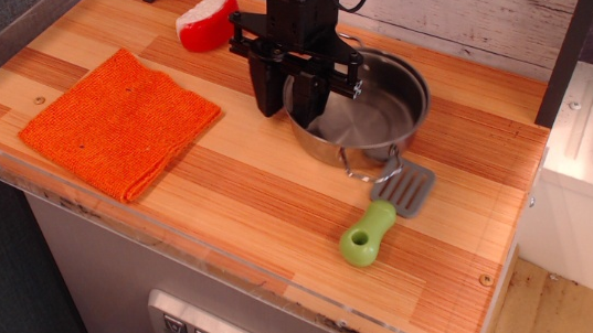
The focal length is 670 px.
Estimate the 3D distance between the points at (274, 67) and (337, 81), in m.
0.051
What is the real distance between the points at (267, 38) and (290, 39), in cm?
1.9
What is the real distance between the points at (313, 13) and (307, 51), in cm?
2.4
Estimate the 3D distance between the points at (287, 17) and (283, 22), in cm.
0.6
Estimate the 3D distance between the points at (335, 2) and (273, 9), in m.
0.045
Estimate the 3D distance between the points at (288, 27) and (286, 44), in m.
0.013
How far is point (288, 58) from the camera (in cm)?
44.9
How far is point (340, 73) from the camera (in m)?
0.435
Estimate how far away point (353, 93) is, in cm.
42.8
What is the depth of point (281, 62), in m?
0.452
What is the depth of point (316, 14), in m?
0.425
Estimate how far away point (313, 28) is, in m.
0.428
